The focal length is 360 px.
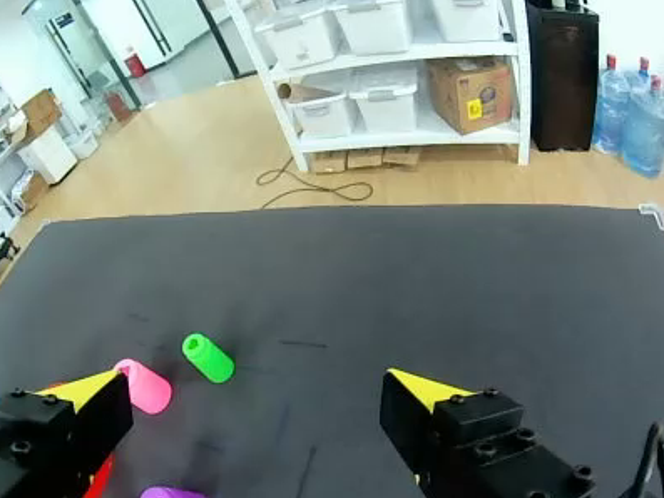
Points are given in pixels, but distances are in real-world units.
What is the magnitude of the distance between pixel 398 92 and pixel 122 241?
3.964 feet

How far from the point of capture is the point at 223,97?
294.7cm

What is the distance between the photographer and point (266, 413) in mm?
273

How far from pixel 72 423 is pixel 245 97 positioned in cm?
309.2

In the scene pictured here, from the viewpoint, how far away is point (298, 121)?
5.461ft

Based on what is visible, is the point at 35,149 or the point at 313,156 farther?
the point at 35,149

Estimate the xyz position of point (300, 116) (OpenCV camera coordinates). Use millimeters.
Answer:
(-131, -613, 1548)

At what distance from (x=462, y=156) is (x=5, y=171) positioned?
4.209m

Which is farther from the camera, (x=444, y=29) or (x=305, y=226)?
(x=444, y=29)

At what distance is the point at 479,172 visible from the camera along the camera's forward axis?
4.769 feet

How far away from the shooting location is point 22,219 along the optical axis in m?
2.715

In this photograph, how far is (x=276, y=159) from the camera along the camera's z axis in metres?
1.936

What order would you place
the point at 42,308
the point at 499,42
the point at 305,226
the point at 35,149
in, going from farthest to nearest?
the point at 35,149
the point at 499,42
the point at 42,308
the point at 305,226

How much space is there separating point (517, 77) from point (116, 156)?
3.276 meters

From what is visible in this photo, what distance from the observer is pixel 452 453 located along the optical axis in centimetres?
6.8

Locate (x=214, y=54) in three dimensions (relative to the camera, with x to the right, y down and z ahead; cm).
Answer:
(-114.7, -207.5, 317.4)

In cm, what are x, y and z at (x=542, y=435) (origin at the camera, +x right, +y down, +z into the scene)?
(16.5, 13.5, 20.4)

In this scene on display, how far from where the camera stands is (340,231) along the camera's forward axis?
39.6 cm

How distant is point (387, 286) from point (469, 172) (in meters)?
1.321

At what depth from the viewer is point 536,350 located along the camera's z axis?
25.1 cm

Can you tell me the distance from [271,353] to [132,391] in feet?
0.439

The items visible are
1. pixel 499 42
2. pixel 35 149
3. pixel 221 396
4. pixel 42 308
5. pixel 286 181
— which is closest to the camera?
pixel 221 396
